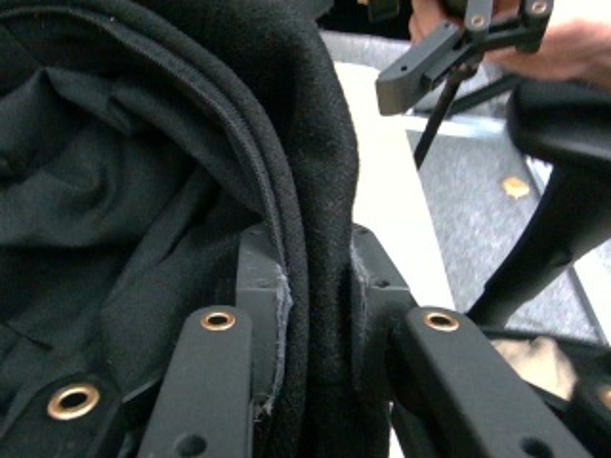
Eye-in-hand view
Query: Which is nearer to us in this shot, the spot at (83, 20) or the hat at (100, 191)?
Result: Going with the spot at (83, 20).
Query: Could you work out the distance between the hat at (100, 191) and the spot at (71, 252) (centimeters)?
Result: They're about 2.8 cm apart.
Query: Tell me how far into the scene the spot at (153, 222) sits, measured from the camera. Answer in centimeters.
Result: It's about 15.1 cm away.
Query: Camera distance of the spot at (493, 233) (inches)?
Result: Somewhere near 49.7 in.
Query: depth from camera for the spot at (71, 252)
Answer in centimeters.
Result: It's roughly 15.5 cm from the lens.
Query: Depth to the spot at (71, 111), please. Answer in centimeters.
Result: Roughly 14.5 cm from the viewpoint.
